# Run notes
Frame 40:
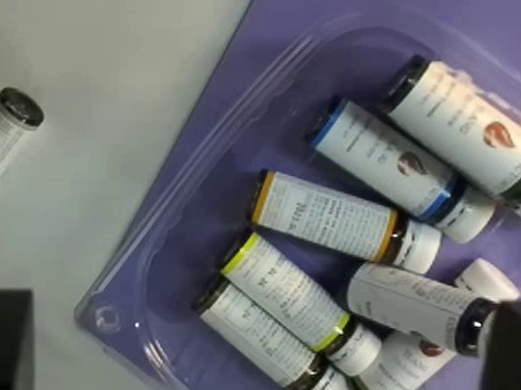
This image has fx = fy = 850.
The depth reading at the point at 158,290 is 40.6 cm.
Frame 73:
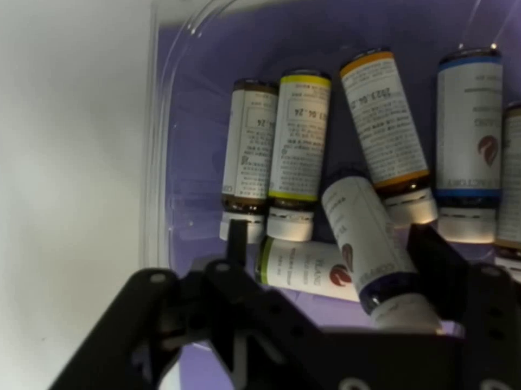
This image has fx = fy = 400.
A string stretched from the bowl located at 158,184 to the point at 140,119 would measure 3.9 cm.
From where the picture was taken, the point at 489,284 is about 11.3 cm away.
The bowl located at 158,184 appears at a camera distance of 22.8 cm.
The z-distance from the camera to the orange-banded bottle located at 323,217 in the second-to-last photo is 36.3 cm.
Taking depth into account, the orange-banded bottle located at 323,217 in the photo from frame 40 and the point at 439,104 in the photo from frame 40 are 6.9 cm apart.
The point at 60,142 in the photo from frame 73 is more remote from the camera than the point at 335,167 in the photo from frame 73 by 5.7 cm.
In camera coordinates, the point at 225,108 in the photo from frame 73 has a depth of 21.6 cm.
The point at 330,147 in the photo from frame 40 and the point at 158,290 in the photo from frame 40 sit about 11.3 cm from each other.
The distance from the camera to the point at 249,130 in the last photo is 18.7 cm.
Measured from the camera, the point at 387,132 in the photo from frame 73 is 17.0 cm away.
